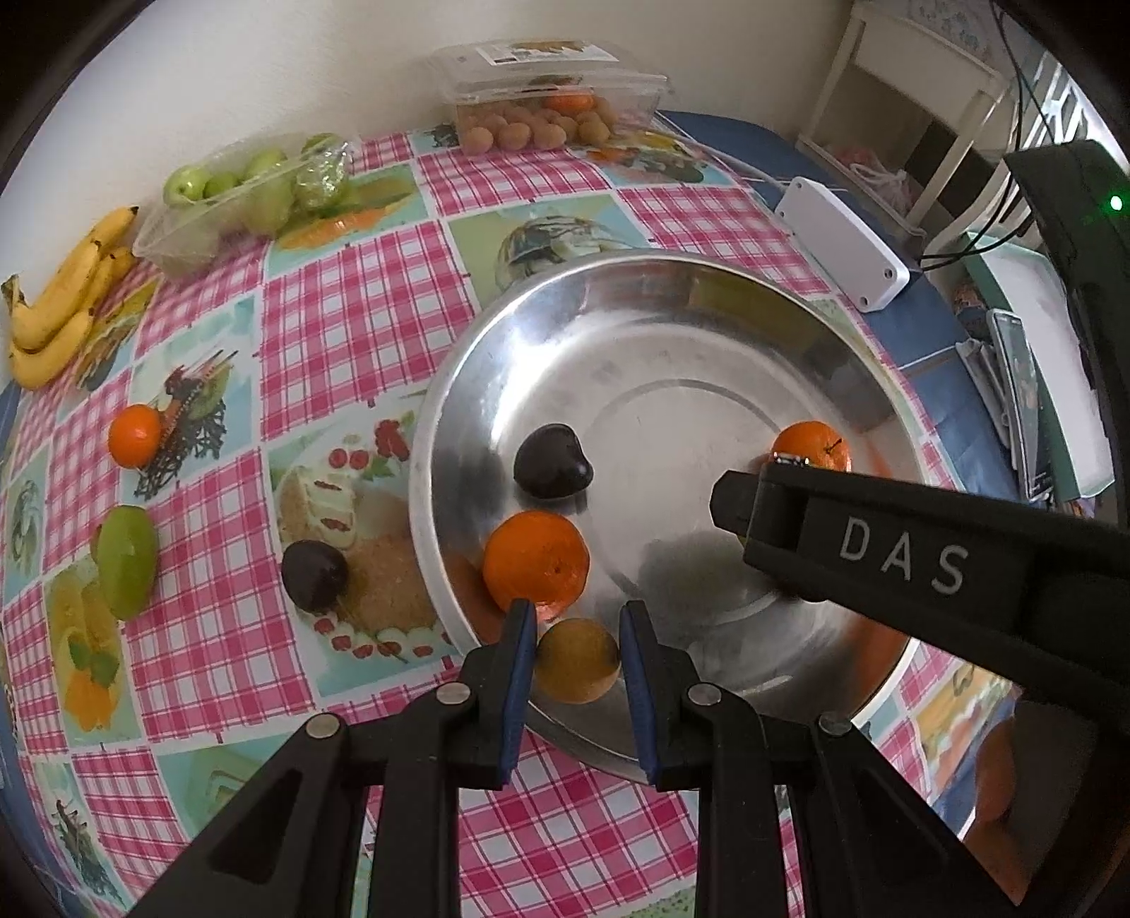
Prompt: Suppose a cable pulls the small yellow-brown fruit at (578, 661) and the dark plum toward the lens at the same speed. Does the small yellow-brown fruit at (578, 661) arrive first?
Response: Yes.

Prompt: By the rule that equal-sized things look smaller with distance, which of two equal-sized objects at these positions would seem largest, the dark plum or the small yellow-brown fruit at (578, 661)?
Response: The small yellow-brown fruit.

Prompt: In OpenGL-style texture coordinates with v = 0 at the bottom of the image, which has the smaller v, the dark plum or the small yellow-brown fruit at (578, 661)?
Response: The small yellow-brown fruit.

